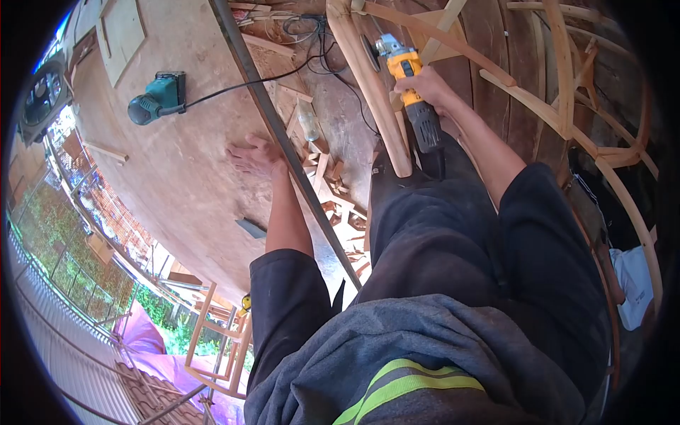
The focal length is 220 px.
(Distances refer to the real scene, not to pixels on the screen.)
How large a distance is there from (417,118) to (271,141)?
1.020ft

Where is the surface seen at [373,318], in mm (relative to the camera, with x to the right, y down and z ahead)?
(24, 84, 153)

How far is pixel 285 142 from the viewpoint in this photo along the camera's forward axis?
50.4cm

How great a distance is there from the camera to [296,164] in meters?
0.544

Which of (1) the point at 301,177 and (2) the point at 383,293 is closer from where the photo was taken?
(2) the point at 383,293

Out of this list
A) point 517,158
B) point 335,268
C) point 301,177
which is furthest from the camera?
point 335,268

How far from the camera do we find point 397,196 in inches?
25.27

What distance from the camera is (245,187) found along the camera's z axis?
0.578 metres

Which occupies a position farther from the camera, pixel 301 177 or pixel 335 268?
pixel 335 268

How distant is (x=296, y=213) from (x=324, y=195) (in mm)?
1048

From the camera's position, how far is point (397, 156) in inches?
20.24

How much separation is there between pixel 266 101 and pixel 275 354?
482mm

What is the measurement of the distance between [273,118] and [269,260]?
0.328 m

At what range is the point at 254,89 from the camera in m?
0.384

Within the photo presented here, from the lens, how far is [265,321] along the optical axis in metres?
0.260

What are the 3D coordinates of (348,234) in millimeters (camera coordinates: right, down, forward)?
(50, 198, 1743)

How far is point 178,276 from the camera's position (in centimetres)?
212.3

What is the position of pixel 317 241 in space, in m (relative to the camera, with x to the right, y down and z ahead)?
(-0.083, 0.106, 0.717)

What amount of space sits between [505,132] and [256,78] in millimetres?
1386

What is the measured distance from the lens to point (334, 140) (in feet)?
4.125

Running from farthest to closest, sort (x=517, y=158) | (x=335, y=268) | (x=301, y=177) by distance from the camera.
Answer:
1. (x=335, y=268)
2. (x=301, y=177)
3. (x=517, y=158)

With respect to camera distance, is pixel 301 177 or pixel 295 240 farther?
pixel 301 177

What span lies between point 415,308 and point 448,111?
33.8 centimetres
